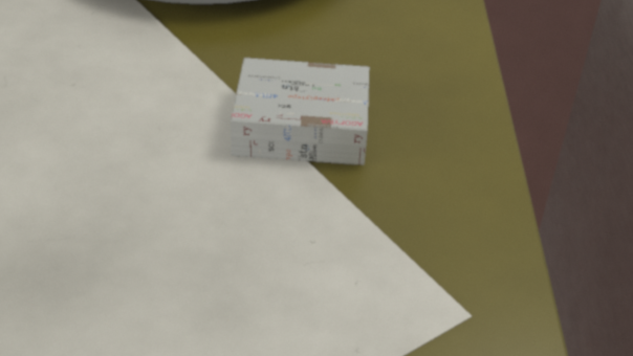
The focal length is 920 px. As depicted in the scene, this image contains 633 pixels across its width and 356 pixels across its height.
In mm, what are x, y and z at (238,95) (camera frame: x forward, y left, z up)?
(574, 48, 51)

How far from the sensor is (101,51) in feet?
2.15

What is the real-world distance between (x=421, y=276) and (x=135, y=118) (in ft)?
0.72

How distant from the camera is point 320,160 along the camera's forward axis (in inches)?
22.46

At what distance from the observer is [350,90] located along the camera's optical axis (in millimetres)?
583

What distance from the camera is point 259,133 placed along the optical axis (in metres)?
0.56

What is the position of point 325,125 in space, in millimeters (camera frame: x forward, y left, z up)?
(554, -5, 32)

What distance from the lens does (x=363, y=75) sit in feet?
1.96

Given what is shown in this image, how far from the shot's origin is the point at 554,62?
1.92 metres

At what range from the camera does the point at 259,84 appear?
1.916 ft

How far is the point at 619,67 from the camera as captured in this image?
3.026 ft

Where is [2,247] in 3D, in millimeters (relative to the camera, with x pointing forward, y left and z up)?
(506, 169, -38)

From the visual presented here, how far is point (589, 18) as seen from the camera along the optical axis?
6.783ft
